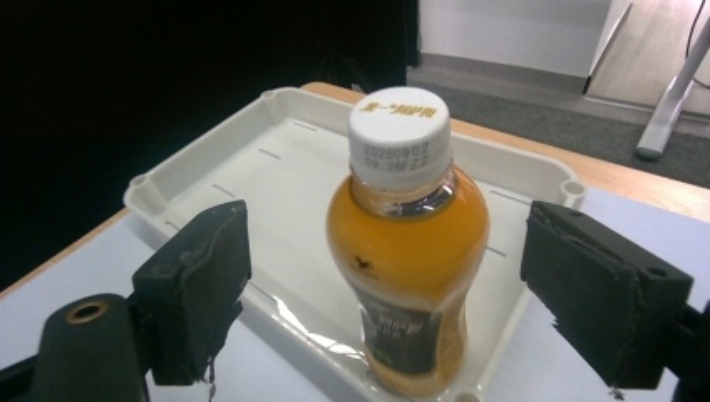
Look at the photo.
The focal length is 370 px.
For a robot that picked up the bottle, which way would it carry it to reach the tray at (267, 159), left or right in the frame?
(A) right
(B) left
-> B
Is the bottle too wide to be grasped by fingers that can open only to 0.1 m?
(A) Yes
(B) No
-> B
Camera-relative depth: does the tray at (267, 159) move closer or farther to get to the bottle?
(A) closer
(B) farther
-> A
